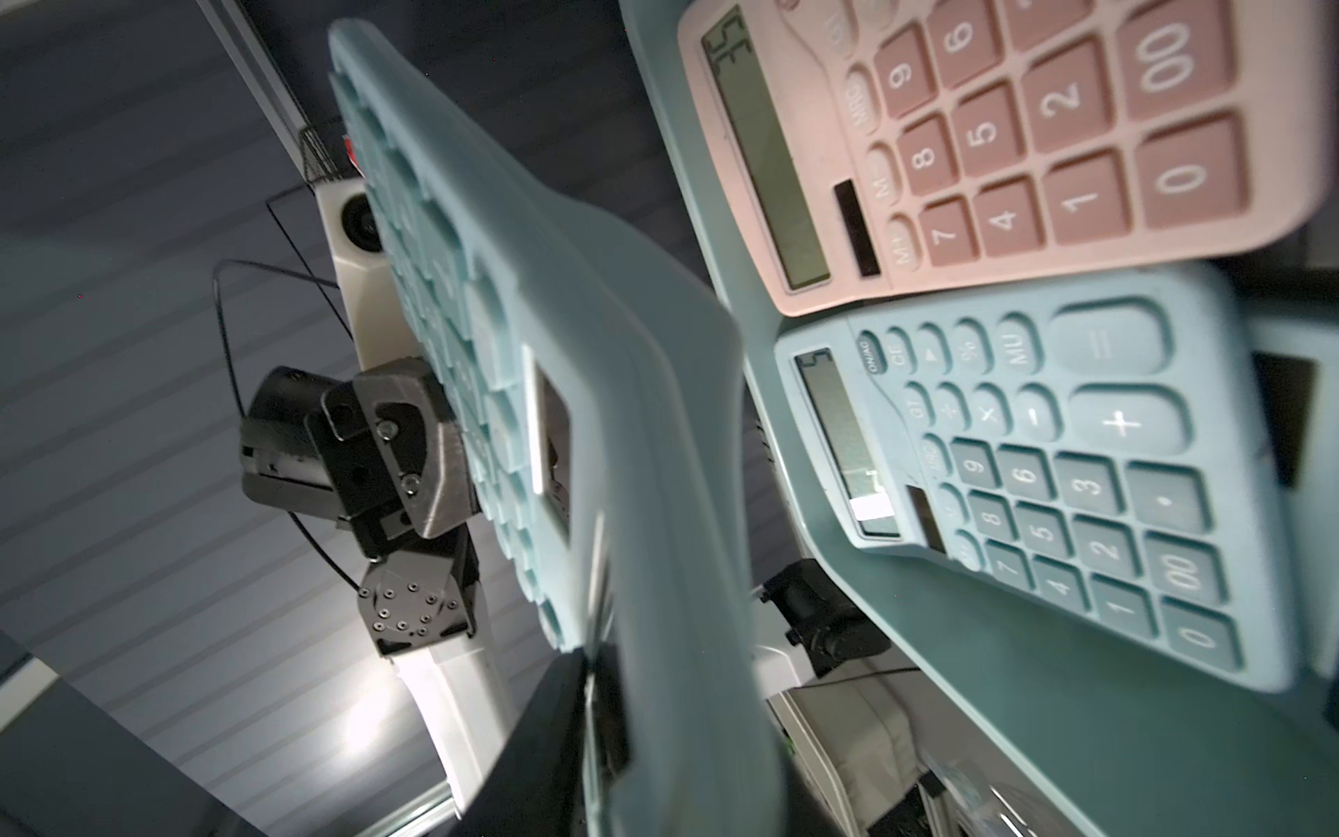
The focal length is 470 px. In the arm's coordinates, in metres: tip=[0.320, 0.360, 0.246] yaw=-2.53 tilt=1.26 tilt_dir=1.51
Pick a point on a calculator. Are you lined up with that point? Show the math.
Calculator: pixel (950, 144)
Where the gripper would land if it went straight down: (1179, 364)
Error right in the image ≈ -0.074 m
Error up in the image ≈ -0.002 m
Image right, in the arm's axes = (cos(yaw), sin(yaw)) = (cos(-2.53), sin(-2.53)) = (-0.819, -0.574)
Image up, in the arm's axes = (-sin(yaw), cos(yaw)) = (0.574, -0.819)
Move = error right * image right + error up * image up = -0.074 * (-0.819, -0.574) + (-0.002) * (0.574, -0.819) = (0.059, 0.044) m
Target = tip + move = (0.320, 0.360) + (0.059, 0.044) = (0.379, 0.404) m
Distance to move = sqrt(0.059^2 + 0.044^2) = 0.074 m
Lined up (within 0.02 m)? 0.074 >= 0.02, so no
